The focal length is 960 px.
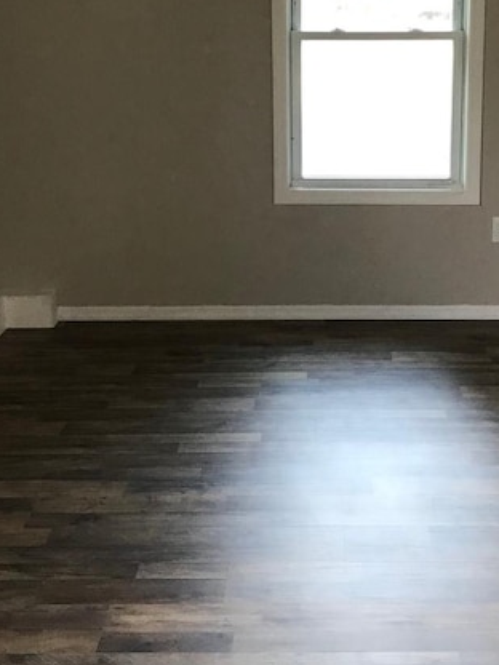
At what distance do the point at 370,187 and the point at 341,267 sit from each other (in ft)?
1.30

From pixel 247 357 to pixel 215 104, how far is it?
1137mm

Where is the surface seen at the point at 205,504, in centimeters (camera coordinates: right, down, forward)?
(-12, 50, 297)

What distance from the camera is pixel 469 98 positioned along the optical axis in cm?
411

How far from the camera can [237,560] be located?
268cm

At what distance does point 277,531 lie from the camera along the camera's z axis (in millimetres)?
2801

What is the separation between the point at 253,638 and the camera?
237cm

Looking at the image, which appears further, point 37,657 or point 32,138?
point 32,138

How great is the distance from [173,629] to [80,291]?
239 centimetres

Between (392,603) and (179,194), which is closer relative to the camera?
(392,603)

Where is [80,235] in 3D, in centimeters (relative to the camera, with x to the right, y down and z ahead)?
(-76, -45, 446)

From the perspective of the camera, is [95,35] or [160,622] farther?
[95,35]

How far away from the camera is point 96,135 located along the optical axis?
14.2 feet

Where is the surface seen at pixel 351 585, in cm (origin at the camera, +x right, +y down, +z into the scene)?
(26, 64, 255)

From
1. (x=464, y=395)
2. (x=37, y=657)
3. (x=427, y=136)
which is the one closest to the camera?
(x=37, y=657)

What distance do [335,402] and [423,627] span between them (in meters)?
1.32

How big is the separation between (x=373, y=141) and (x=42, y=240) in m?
1.58

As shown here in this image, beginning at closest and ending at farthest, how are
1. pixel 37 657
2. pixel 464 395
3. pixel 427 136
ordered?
pixel 37 657 → pixel 464 395 → pixel 427 136

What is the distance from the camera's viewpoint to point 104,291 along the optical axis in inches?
179

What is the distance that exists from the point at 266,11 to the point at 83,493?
2.21m

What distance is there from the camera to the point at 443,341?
13.7ft

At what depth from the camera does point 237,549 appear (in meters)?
2.73

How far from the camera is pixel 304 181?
438 cm
